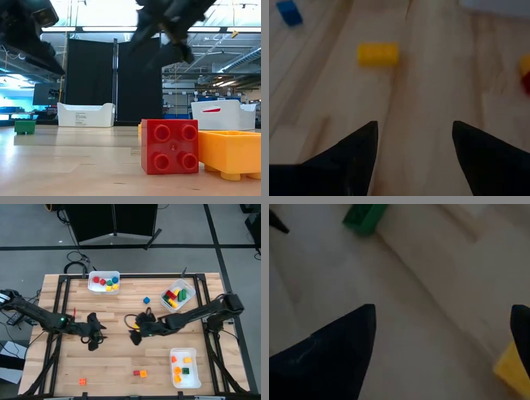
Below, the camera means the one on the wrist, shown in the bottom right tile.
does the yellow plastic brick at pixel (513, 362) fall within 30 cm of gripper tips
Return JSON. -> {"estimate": true}
